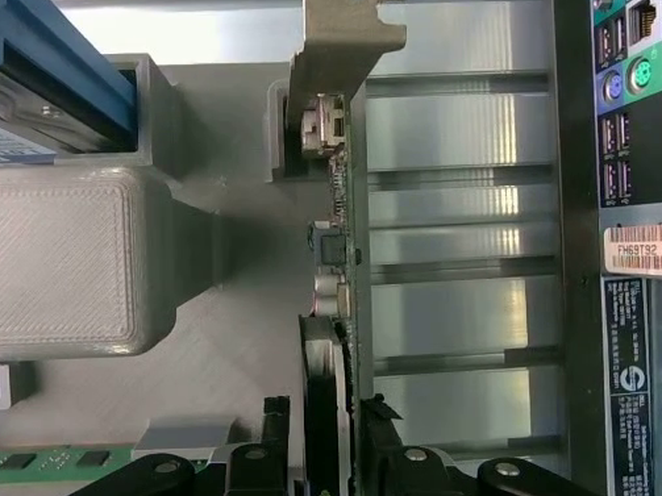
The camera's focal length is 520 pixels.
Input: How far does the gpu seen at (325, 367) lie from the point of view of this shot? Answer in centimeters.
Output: 14.1 cm
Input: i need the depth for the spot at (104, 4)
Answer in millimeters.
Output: 213 mm
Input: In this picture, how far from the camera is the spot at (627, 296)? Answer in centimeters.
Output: 21.4 cm
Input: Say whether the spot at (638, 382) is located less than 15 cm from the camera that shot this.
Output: No
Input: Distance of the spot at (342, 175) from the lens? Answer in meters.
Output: 0.140 m
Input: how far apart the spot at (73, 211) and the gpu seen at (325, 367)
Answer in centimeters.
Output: 8.7 cm
